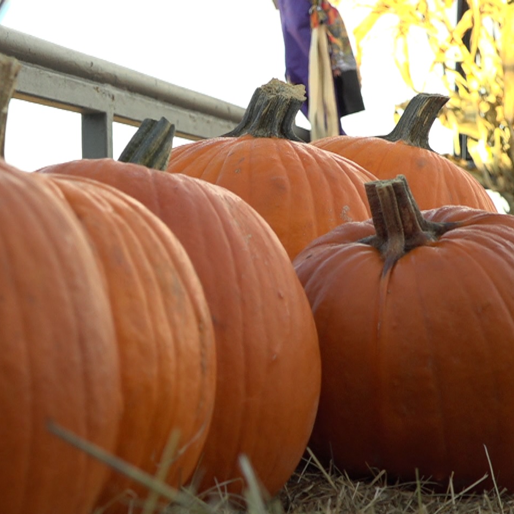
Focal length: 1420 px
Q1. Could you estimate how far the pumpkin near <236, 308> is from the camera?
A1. Approximately 1.21 meters.

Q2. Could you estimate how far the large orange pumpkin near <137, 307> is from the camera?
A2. Approximately 1.07 meters.

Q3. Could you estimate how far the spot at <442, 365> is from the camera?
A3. Approximately 1.32 meters.

